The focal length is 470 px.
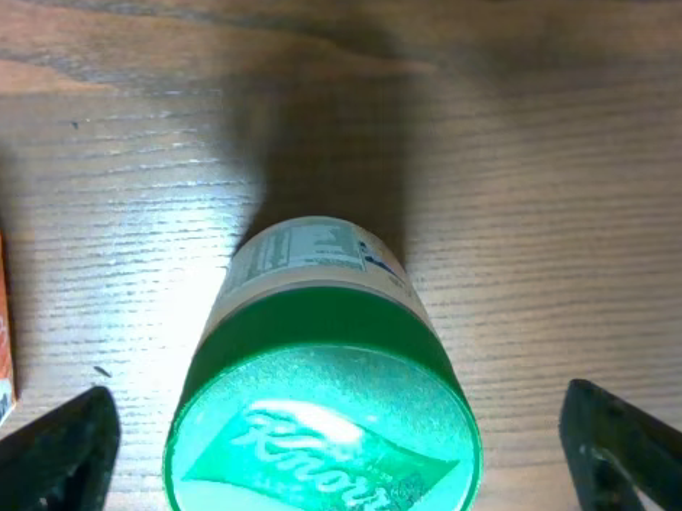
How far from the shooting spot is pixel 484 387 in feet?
0.634

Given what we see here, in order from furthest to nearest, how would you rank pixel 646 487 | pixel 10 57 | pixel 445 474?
pixel 10 57 → pixel 445 474 → pixel 646 487

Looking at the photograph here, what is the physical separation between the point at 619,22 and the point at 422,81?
2.55 inches

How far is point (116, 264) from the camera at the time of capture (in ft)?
0.538

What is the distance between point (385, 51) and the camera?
0.481 ft

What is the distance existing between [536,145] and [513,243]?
0.116ft

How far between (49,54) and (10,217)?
0.184 ft

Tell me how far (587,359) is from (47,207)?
0.693 feet

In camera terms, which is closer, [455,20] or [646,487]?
[646,487]

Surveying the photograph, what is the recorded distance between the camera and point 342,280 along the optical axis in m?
0.109

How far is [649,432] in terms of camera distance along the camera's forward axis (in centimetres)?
7.2

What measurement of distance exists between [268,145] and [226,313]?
67 millimetres

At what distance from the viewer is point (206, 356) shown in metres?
0.097

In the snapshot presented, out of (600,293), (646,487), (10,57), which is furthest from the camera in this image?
(600,293)

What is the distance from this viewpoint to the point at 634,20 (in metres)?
0.149

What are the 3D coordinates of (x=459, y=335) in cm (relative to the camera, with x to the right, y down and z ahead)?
(4.6, 3.1, 18.4)

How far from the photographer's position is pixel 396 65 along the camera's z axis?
14.8 centimetres

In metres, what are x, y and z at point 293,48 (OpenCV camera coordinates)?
(-0.015, -0.064, 0.144)

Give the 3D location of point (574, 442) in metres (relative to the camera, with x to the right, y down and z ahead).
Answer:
(0.046, 0.037, 0.092)

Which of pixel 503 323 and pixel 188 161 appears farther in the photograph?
pixel 503 323

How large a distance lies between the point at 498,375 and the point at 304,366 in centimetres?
12.9

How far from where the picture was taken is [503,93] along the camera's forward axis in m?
0.154

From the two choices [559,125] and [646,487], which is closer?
[646,487]
